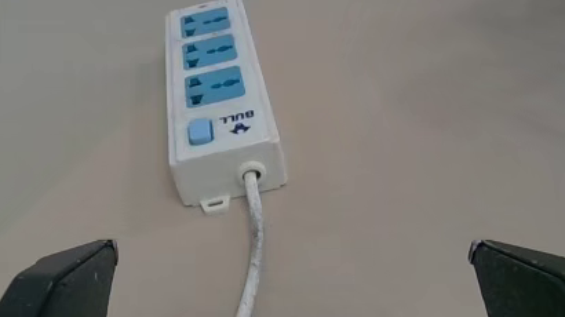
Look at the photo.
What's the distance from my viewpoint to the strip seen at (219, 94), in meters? Approximately 0.287 meters.
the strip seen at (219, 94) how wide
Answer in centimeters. Approximately 5.3 centimeters.
